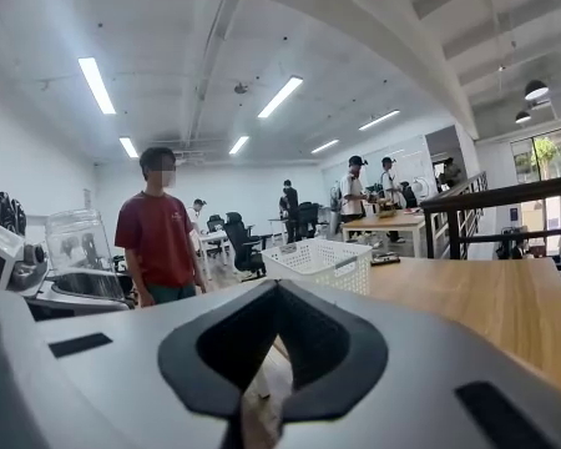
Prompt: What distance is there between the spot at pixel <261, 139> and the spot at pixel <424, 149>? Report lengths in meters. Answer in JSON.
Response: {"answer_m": 4.76}

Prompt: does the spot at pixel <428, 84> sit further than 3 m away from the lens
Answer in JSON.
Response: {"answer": false}

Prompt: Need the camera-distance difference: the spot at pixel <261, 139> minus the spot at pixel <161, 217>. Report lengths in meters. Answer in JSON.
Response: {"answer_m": 4.53}

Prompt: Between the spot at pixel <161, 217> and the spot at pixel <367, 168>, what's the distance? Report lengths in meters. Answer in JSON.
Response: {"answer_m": 5.71}

